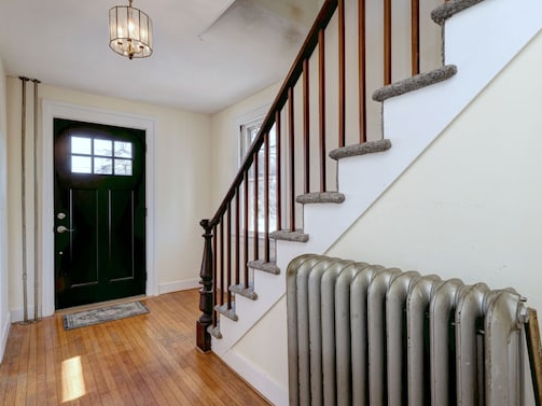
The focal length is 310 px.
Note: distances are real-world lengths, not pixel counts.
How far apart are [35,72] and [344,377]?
3.71 metres

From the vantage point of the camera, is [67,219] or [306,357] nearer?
[306,357]

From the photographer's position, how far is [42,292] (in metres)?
3.28

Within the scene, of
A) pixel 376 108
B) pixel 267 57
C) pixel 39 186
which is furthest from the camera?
pixel 39 186

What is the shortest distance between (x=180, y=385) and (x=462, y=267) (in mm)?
1855

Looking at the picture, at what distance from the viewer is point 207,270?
245 cm

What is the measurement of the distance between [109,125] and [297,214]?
8.34 feet

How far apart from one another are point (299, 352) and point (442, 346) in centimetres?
62

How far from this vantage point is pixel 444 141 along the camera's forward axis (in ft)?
3.44

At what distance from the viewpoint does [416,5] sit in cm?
111

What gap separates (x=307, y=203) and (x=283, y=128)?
5.68ft

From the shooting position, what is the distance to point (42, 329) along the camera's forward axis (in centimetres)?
297

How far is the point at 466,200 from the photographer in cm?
101

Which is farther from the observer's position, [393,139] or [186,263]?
[186,263]

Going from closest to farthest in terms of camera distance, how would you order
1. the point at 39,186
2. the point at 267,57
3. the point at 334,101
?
the point at 334,101 < the point at 267,57 < the point at 39,186

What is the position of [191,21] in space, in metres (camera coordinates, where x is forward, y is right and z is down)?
(2.17, -0.56, -1.28)

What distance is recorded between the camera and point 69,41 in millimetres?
2458

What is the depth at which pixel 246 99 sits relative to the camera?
378cm

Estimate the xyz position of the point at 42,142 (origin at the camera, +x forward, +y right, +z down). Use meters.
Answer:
(3.28, -2.39, -0.63)

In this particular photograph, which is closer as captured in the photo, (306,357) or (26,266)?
(306,357)

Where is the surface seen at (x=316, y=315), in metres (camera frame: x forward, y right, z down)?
(1.25, 0.19, 0.46)

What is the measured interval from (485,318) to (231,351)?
178 cm

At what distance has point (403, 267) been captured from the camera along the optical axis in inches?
46.2
